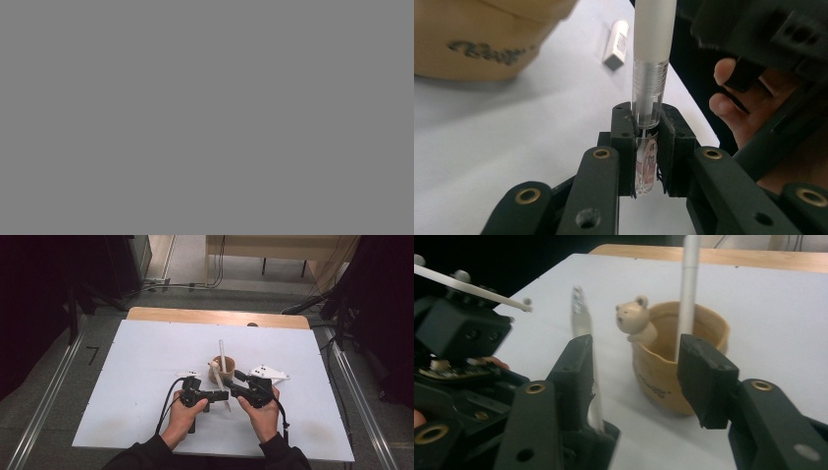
- Let me know the depth of the pen at (x=652, y=59). (in centimeters)
= 7.7
- Check: pixel (x=497, y=171) nearer than 5 cm to camera? True or false?
= false
- Who's farther from the camera here, pixel (x=585, y=30) or pixel (x=681, y=137)?
= pixel (x=585, y=30)
